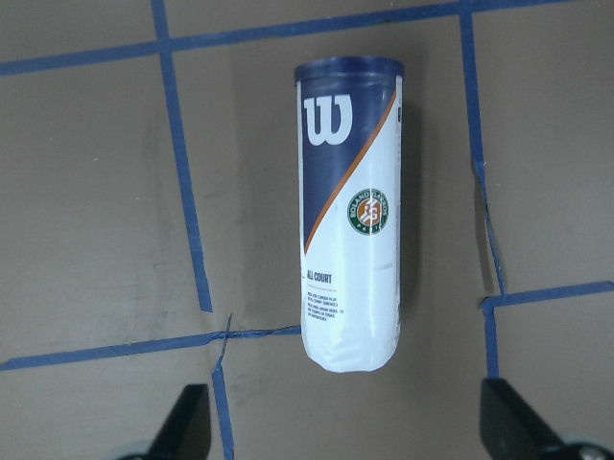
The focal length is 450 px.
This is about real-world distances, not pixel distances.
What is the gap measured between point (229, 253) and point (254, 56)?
0.158 meters

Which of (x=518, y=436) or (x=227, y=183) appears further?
(x=227, y=183)

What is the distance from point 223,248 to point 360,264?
0.413 feet

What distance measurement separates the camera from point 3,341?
0.376 metres

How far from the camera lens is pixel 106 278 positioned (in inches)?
14.57

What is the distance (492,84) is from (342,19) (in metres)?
0.130

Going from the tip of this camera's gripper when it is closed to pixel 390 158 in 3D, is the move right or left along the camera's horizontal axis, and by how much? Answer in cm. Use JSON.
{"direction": "right", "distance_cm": 4.3}

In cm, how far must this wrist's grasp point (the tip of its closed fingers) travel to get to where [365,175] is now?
16.3

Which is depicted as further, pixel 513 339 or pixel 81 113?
pixel 513 339

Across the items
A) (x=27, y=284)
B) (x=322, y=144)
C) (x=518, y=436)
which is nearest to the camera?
(x=518, y=436)

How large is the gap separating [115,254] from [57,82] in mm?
141

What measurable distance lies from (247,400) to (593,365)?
307 mm

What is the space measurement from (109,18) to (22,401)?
0.328 meters

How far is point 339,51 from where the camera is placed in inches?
13.70

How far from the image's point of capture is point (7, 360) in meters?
0.379

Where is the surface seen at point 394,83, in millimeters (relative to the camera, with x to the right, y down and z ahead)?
(57, -97, 292)

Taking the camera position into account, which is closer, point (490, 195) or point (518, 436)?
point (518, 436)

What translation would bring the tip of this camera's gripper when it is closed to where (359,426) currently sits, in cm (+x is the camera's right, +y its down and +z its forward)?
(3.3, 11.6, 23.6)

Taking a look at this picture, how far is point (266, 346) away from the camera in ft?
1.256

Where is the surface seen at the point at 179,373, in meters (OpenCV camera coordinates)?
(-0.111, 0.122, 0.384)

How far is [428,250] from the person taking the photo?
0.374 meters

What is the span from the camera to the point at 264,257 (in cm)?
37.1

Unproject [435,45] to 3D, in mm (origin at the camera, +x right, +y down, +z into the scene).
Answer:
(99, -146, 348)

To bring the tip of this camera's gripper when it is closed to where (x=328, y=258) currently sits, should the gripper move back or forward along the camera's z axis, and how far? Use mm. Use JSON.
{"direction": "forward", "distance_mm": 142}

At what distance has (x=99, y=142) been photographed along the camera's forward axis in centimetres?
35.3

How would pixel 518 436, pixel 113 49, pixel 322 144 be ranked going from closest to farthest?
1. pixel 518 436
2. pixel 322 144
3. pixel 113 49

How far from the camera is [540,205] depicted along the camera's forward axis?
369 mm
